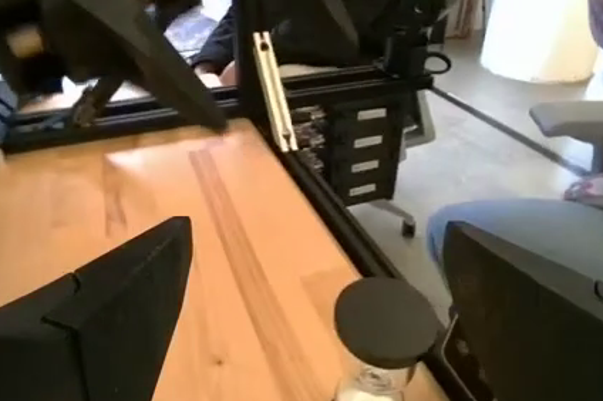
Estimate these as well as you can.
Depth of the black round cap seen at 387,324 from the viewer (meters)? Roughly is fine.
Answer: 0.20 m.
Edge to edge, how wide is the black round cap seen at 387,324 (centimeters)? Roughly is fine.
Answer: 5 cm.
